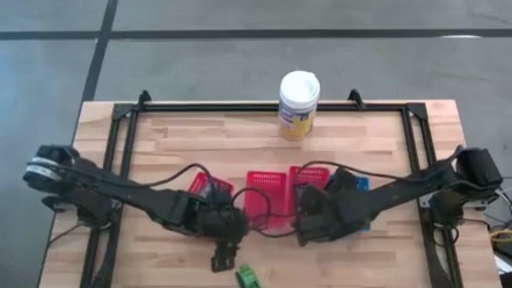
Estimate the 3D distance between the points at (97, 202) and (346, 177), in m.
0.60
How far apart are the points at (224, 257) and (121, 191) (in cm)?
27.9
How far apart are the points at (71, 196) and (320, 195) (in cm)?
54.0
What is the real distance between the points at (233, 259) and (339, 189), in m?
0.30
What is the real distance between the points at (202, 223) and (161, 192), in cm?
10.2
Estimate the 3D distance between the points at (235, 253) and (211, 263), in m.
0.06
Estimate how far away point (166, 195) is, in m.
0.71
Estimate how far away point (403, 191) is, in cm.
67.9
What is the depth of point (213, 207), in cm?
88.6
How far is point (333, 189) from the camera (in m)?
0.89
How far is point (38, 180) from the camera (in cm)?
66.5
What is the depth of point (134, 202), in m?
0.68
